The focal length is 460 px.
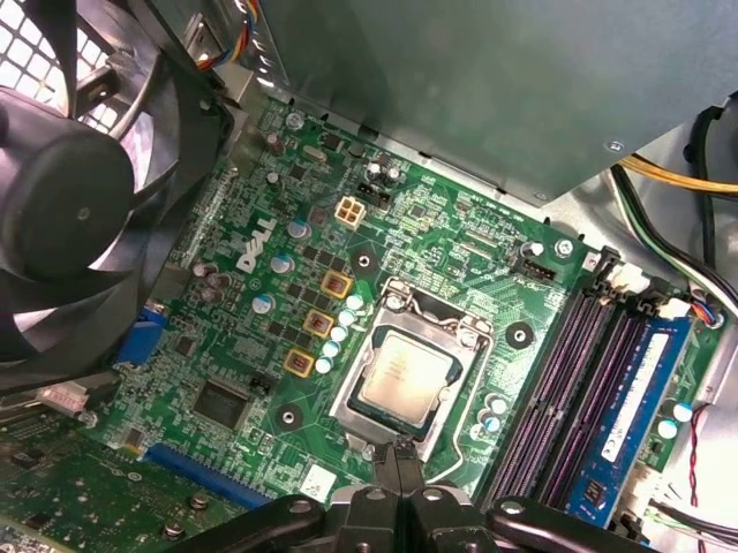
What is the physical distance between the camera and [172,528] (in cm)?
14.8

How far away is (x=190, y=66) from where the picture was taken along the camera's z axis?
0.12 meters

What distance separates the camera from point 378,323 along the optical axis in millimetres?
196

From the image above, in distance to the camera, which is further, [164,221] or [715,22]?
[164,221]

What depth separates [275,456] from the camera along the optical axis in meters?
0.20

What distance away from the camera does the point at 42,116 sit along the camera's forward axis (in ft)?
0.31

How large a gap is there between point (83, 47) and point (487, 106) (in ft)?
0.40

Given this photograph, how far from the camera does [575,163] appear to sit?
0.517 ft

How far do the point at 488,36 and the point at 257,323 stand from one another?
142 mm

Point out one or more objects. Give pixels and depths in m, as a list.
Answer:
- fan (69,196): 0.100 m
- blue memory stick (629,403): 0.179 m
- green motherboard (220,334): 0.201 m
- cpu (398,369): 0.193 m
- white logo (255,244): 0.203 m
- socket (347,398): 0.193 m

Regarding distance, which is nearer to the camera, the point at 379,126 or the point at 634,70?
the point at 634,70

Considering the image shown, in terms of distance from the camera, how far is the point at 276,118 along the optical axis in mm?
207

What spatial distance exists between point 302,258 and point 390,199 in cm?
4.7

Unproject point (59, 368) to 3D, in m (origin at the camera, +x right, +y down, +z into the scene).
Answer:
(-0.086, 0.024, 0.125)

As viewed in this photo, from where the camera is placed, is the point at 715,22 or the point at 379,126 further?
the point at 379,126

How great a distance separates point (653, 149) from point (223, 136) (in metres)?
0.20

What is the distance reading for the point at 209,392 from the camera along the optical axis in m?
0.20

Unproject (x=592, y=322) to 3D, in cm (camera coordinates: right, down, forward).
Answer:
(9.6, 1.7, 19.6)
